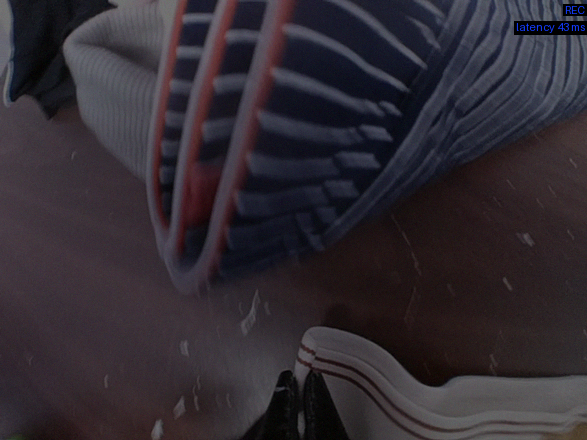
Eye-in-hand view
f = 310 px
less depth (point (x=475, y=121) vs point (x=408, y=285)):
Point (x=475, y=121)
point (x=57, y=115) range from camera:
16.4cm
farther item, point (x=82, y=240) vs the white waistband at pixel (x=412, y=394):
Point (x=82, y=240)
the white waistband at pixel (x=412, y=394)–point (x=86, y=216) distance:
17.0cm
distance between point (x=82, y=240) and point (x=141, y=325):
5.9cm
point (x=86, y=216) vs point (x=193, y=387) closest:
Point (x=193, y=387)
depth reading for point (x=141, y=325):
12.1cm
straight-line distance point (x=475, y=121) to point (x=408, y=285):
5.8cm
